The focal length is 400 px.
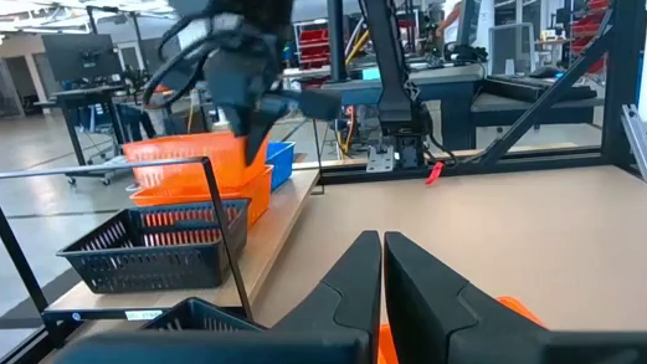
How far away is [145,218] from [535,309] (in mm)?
453

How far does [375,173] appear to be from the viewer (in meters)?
0.77

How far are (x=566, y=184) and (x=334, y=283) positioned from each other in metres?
0.68

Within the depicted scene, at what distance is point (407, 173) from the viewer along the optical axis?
2.468ft

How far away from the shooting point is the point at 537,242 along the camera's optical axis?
47.2cm

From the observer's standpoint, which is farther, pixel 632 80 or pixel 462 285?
pixel 632 80

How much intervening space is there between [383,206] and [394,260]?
567 mm

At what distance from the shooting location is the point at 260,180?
0.57m

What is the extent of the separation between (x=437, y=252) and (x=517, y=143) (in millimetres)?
414

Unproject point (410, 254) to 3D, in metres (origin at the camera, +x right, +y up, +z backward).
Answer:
(0.019, -0.016, -0.088)

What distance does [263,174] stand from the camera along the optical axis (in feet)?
1.90

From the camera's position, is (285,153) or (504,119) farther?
(504,119)

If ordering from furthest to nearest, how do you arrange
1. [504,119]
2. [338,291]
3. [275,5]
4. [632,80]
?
[504,119] → [632,80] → [275,5] → [338,291]

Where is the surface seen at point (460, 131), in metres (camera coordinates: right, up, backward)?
(0.380, 0.141, -1.095)

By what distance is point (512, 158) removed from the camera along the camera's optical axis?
2.437 ft

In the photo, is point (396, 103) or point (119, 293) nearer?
point (119, 293)

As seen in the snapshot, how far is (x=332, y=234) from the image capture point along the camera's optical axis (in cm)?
57.5

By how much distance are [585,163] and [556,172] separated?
0.06m

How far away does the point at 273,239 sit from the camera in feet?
1.60

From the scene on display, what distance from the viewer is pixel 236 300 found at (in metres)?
0.37

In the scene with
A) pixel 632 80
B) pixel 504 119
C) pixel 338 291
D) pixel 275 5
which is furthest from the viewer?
pixel 504 119

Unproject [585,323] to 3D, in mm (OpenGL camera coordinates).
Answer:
(225, -122, -331)

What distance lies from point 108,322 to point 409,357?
0.43m
